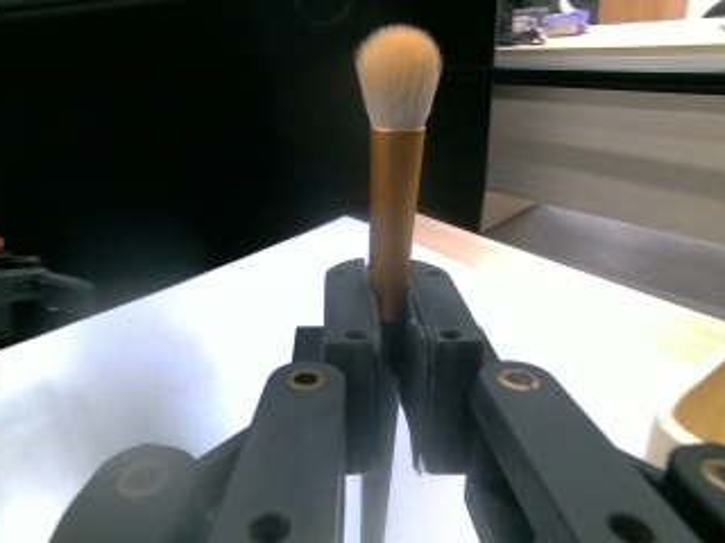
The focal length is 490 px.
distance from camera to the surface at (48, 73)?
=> 40.1 in
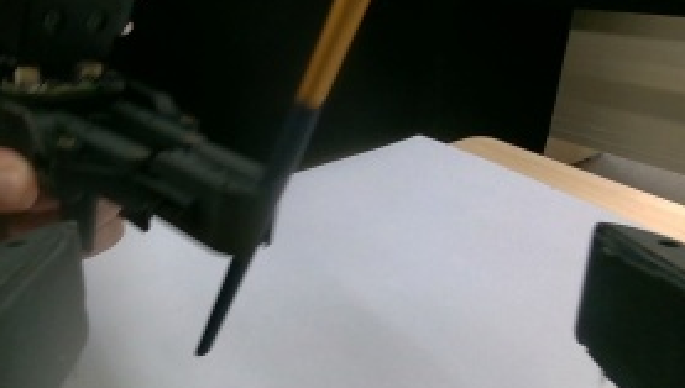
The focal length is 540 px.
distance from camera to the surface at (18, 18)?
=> 7.0 in
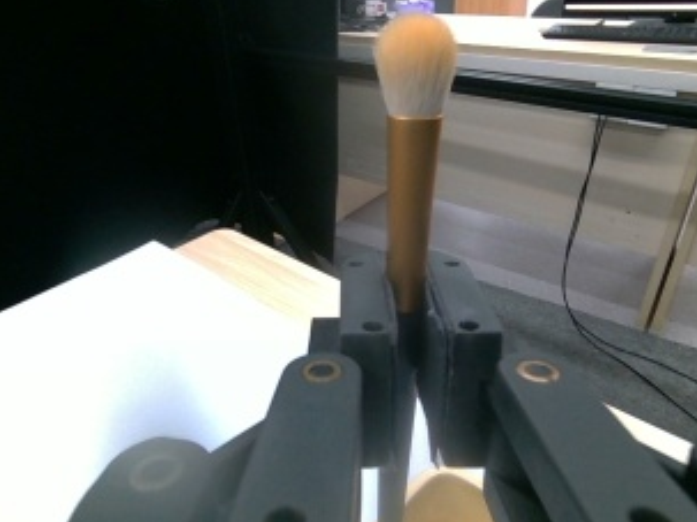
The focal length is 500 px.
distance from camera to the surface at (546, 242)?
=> 64.1 in
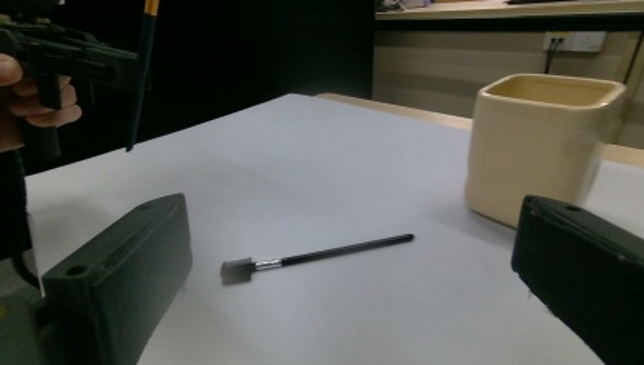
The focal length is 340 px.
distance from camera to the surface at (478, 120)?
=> 10.5 in
